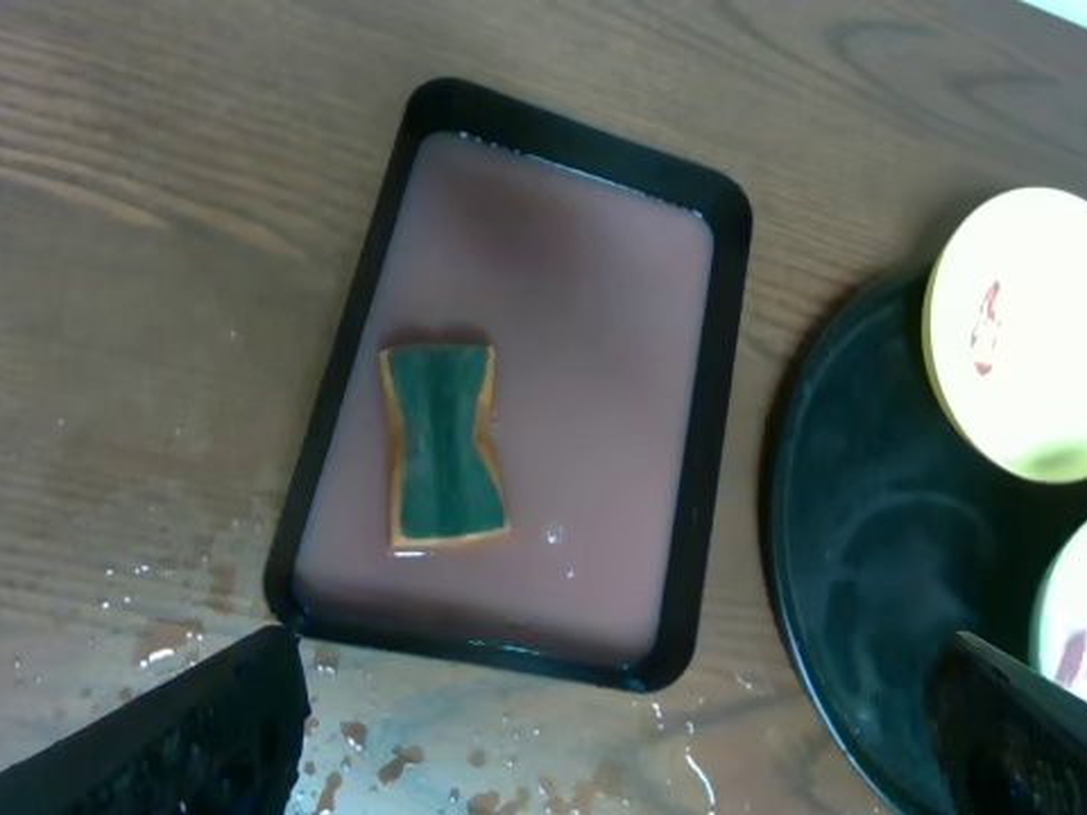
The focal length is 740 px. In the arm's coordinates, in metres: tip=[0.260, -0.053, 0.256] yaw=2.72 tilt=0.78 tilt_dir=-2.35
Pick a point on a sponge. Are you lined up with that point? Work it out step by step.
Sponge: at (444, 444)
Spot straight below the gripper: (425, 623)
Offset right in the image ≈ 0.000 m
Offset up in the image ≈ 0.078 m
Image right, in the arm's axes = (cos(yaw), sin(yaw)) = (cos(2.72), sin(2.72)) = (-0.912, 0.409)
Image up, in the arm's axes = (-sin(yaw), cos(yaw)) = (-0.409, -0.912)
Move = offset right * image right + offset up * image up = 0.000 * (-0.912, 0.409) + 0.078 * (-0.409, -0.912) = (-0.032, -0.071) m
Goal = tip + move = (0.260, -0.053) + (-0.032, -0.071) = (0.228, -0.124) m
Distance to move = sqrt((-0.032)^2 + (-0.071)^2) = 0.078 m
Lined up (within 0.02 m)? 0.078 >= 0.02, so no
